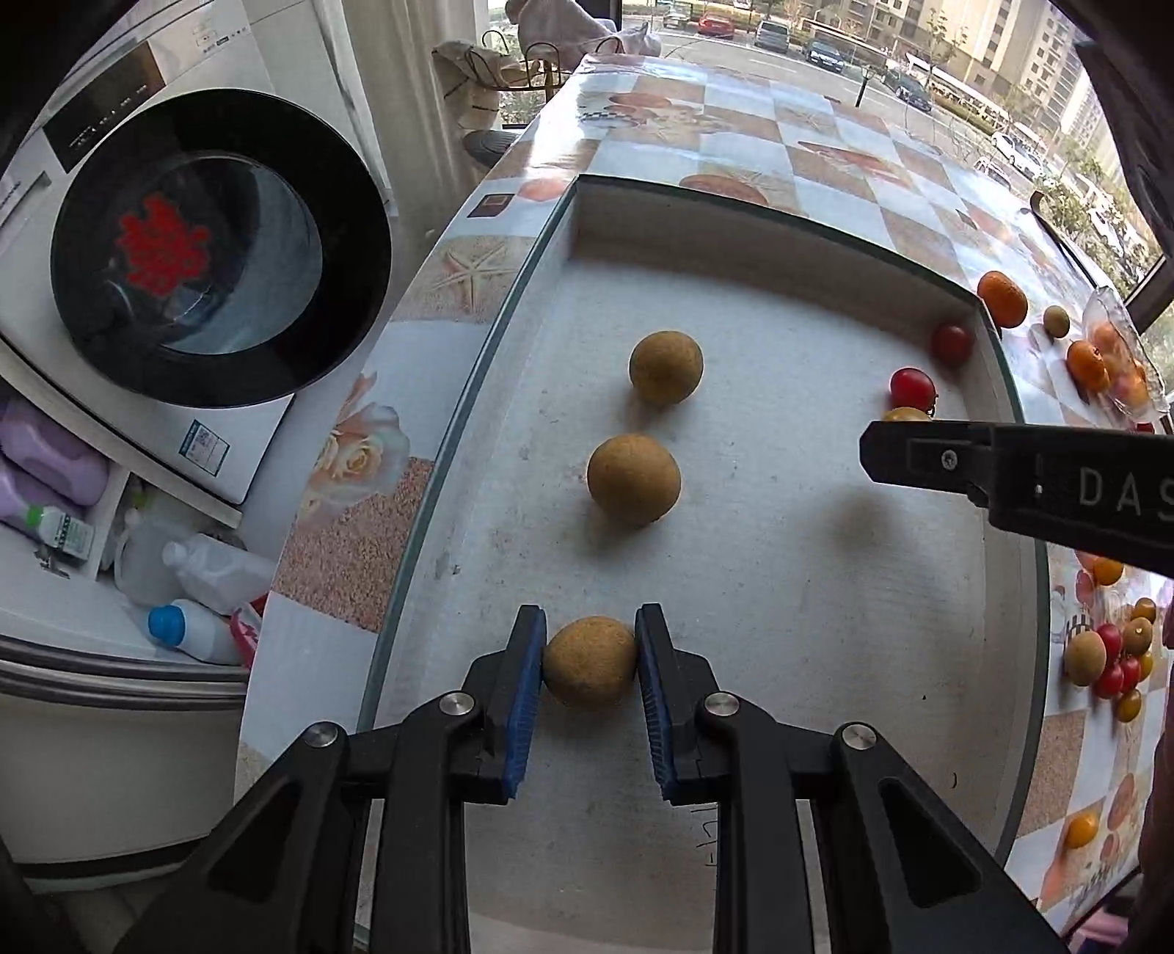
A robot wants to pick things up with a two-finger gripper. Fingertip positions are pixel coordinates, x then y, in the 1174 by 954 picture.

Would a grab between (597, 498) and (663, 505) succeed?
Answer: No

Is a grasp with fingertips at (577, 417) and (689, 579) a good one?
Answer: Yes

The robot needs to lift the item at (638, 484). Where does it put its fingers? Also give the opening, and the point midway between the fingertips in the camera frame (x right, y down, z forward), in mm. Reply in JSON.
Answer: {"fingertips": [[555, 478], [708, 508]], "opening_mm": 48, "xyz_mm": [12, -3, 138]}

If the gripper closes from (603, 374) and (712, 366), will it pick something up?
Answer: Yes

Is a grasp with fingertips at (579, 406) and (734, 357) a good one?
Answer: Yes

